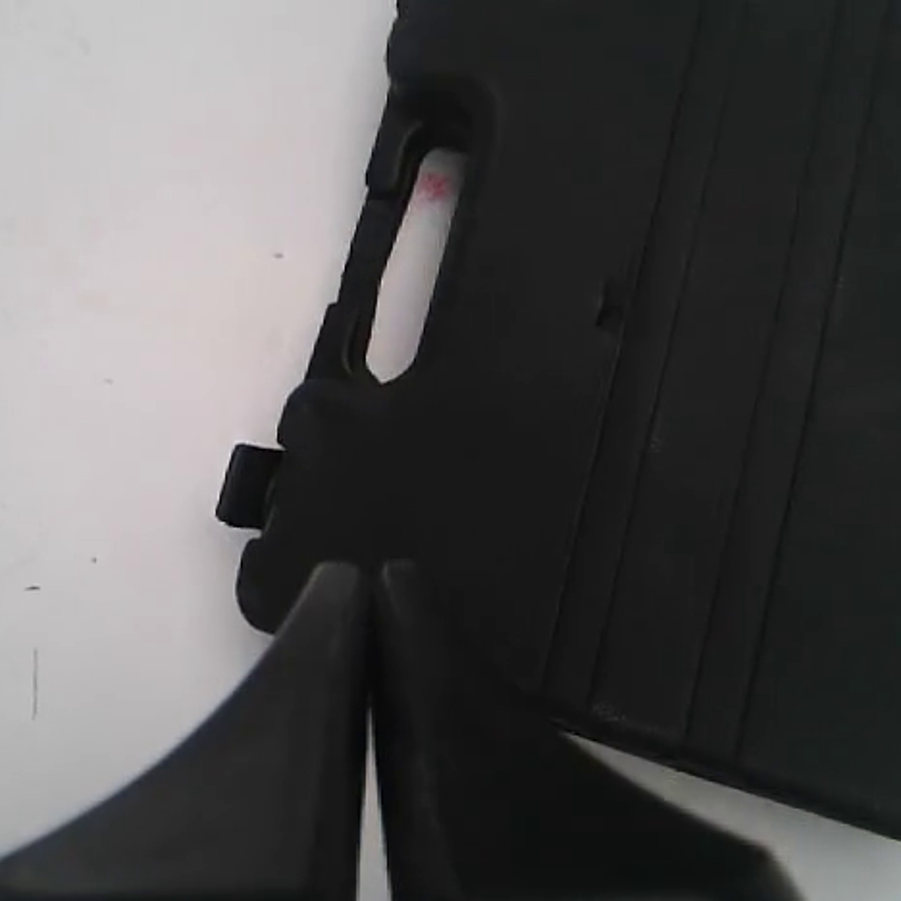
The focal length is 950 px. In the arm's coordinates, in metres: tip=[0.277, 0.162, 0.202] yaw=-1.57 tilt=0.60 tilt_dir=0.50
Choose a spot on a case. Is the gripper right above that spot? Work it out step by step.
Case: at (703, 347)
Where the gripper would land: (518, 630)
Error right in the picture ≈ 0.052 m
Error up in the picture ≈ 0.080 m
Picture right, in the arm's axes = (cos(yaw), sin(yaw)) = (cos(-1.57), sin(-1.57)) = (0.001, -1.000)
Picture up, in the arm's axes = (-sin(yaw), cos(yaw)) = (1.000, 0.001)
Move = error right * picture right + error up * picture up = 0.052 * (0.001, -1.000) + 0.080 * (1.000, 0.001) = (0.080, -0.052) m
Goal = tip + move = (0.277, 0.162) + (0.080, -0.052) = (0.357, 0.110) m
Length of the move = sqrt(0.080^2 + (-0.052)^2) = 0.095 m
Lined up (within 0.02 m)? 0.095 >= 0.02, so no
